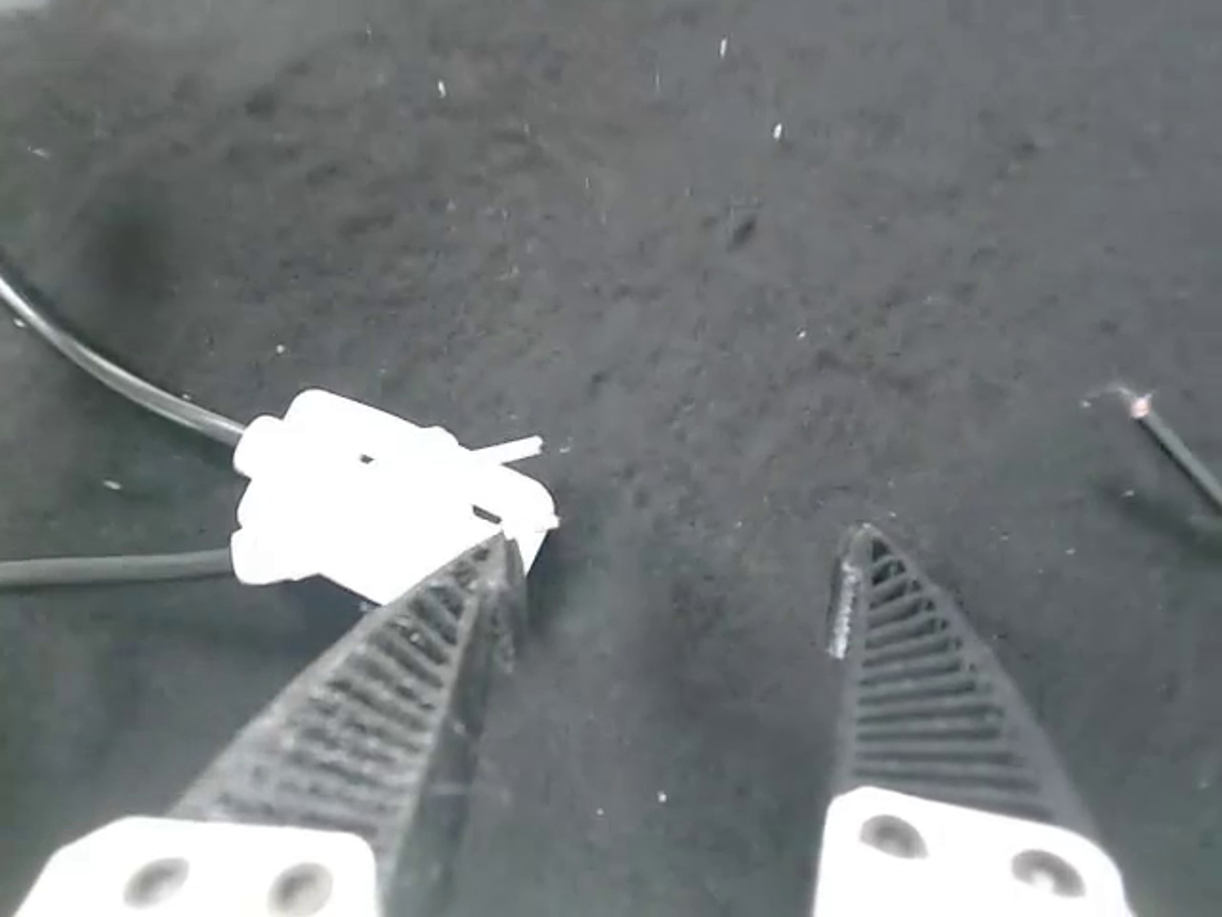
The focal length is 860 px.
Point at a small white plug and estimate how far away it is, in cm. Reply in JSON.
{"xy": [382, 507], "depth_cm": 15.5}
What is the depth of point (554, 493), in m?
0.168
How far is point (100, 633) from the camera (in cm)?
16.1
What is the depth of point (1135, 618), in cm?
16.6
